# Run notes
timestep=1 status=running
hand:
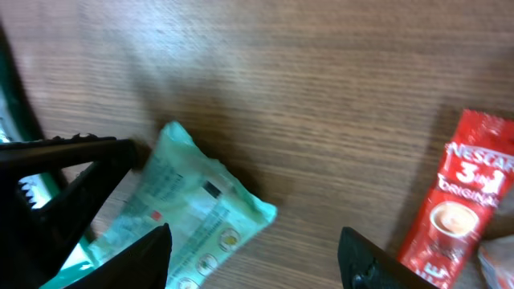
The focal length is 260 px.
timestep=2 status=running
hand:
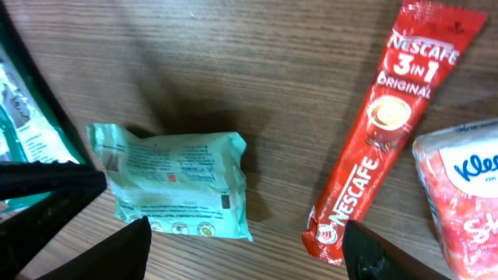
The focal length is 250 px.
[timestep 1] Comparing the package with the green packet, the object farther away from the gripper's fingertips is the package.
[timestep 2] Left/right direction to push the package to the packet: right.
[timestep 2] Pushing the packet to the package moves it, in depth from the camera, farther
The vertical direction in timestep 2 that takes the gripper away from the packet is down.
